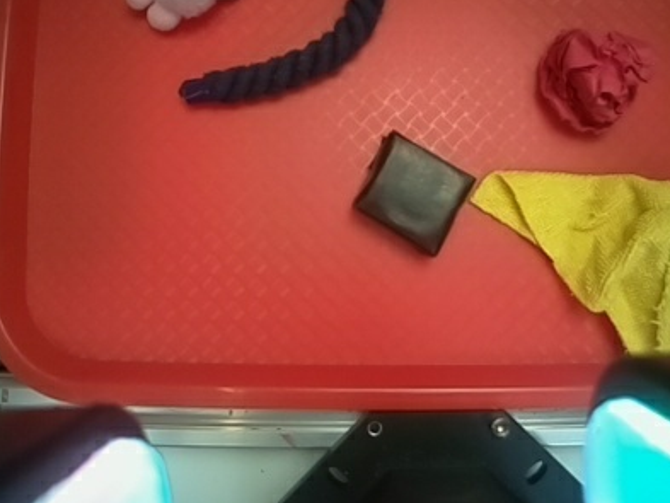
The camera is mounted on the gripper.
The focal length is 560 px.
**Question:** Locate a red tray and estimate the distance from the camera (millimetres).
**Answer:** column 16, row 241, 272 millimeters

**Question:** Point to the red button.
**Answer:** I can't tell, because I don't see any red button.

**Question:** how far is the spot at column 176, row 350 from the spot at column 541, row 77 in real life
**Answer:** Between the spot at column 541, row 77 and the spot at column 176, row 350, the distance is 219 millimeters.

